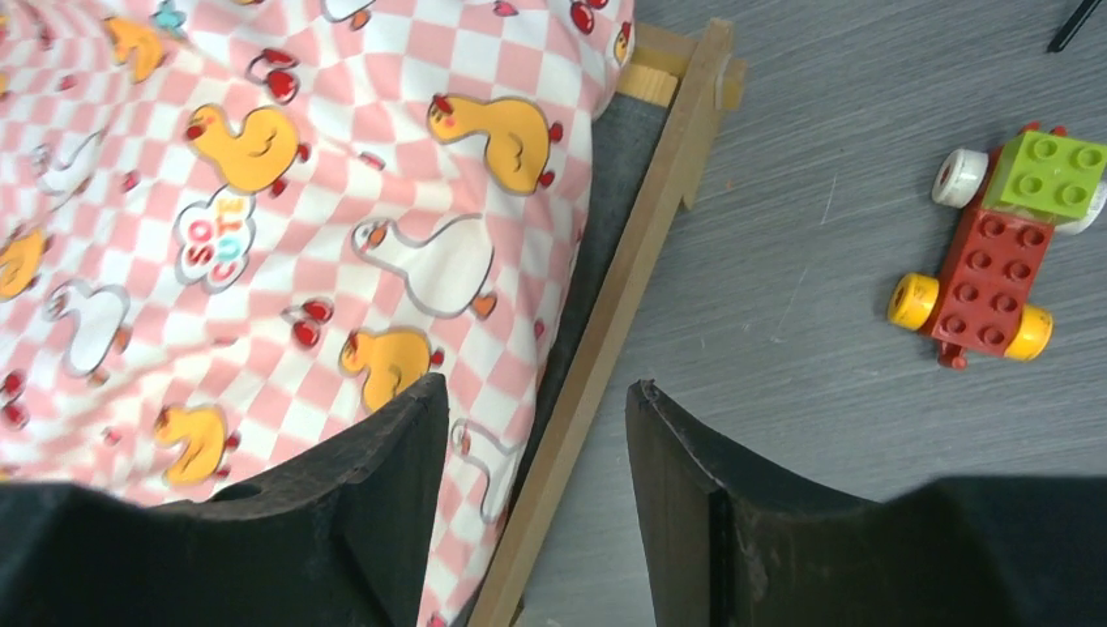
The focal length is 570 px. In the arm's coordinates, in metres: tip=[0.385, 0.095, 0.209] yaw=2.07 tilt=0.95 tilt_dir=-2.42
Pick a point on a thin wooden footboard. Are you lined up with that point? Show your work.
Thin wooden footboard: at (682, 75)
Going straight down, the gripper lands at: (604, 372)
Error right in the image ≈ 0.033 m
Error up in the image ≈ 0.130 m
Image right, in the arm's axes = (cos(yaw), sin(yaw)) = (cos(2.07), sin(2.07)) = (-0.479, 0.878)
Image up, in the arm's axes = (-sin(yaw), cos(yaw)) = (-0.878, -0.479)
Move = error right × image right + error up × image up = 0.033 × (-0.479, 0.878) + 0.130 × (-0.878, -0.479) = (-0.130, -0.033) m
Goal = tip + move = (0.385, 0.095) + (-0.130, -0.033) = (0.255, 0.062) m
Length of the move = √((-0.130)² + (-0.033)²) = 0.134 m
Lined up (within 0.02 m)? 0.134 ≥ 0.02, so no
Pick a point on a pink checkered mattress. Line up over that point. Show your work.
Pink checkered mattress: at (298, 166)
Going straight down, the gripper lands at: (604, 372)
Error right in the image ≈ -0.116 m
Error up in the image ≈ 0.085 m
Image right, in the arm's axes = (cos(yaw), sin(yaw)) = (cos(2.07), sin(2.07)) = (-0.479, 0.878)
Image up, in the arm's axes = (-sin(yaw), cos(yaw)) = (-0.878, -0.479)
Move = error right × image right + error up × image up = -0.116 × (-0.479, 0.878) + 0.085 × (-0.878, -0.479) = (-0.019, -0.143) m
Goal = tip + move = (0.385, 0.095) + (-0.019, -0.143) = (0.366, -0.048) m
Length of the move = √((-0.019)² + (-0.143)²) = 0.144 m
Already lined up (within 0.02 m)? 0.144 ≥ 0.02, so no
